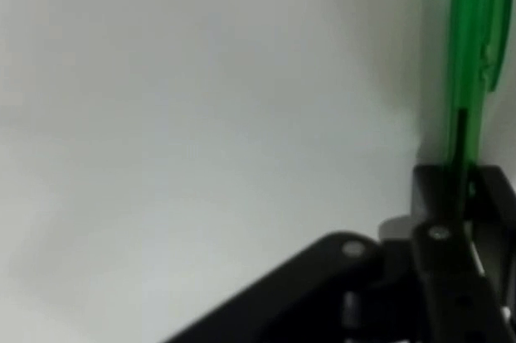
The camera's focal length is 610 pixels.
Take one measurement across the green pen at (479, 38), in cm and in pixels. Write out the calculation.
Physical size ≈ 1.5 cm
Opposite edges: (449, 37), (506, 40)
Size in pixels = √((506 − 449)² + (40 − 37)²) = 57 px
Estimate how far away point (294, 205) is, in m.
0.174
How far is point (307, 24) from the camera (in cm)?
15.4
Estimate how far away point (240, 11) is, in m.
0.153
